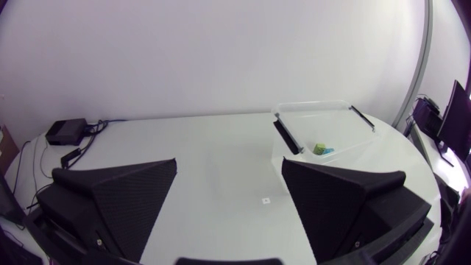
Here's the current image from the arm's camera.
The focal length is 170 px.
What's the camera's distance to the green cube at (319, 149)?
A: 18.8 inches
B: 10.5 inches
A
